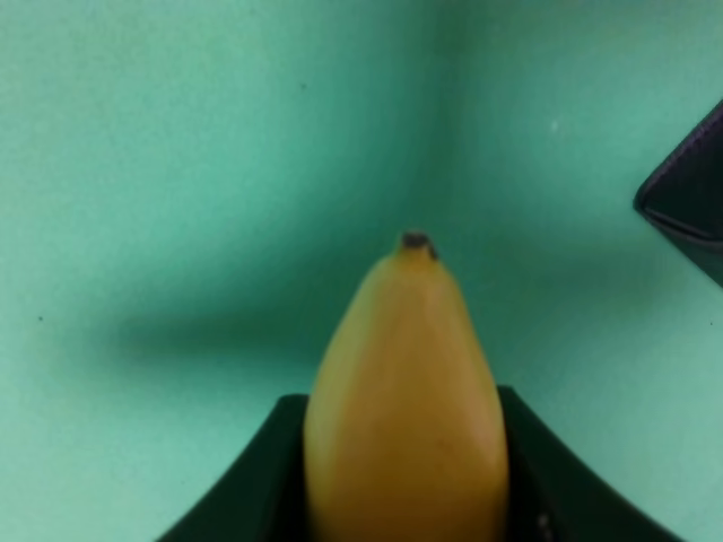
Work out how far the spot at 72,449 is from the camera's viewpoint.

18.3 cm

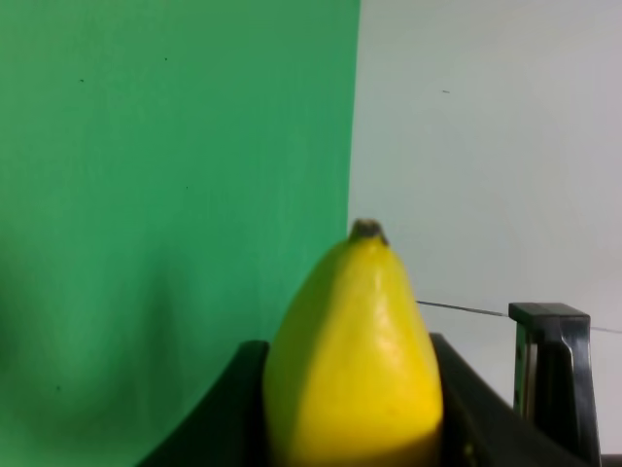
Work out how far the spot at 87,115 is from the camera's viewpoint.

26.8 cm

